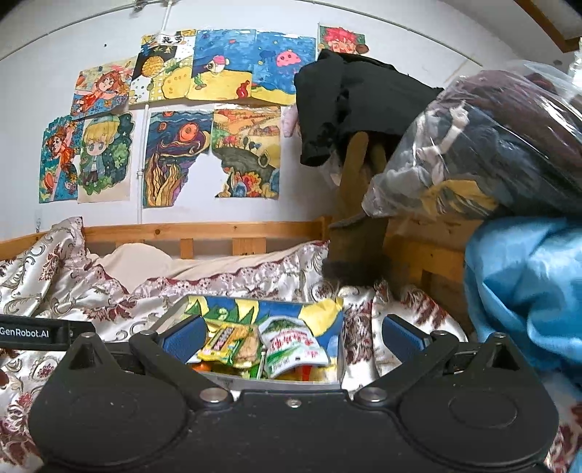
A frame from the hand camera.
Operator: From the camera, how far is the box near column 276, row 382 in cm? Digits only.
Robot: 34.0
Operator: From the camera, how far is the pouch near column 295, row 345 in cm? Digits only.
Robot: 37.8
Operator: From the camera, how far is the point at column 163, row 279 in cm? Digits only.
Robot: 72.7
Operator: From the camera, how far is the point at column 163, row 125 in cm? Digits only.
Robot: 86.3
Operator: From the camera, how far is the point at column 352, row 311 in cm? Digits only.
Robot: 52.8
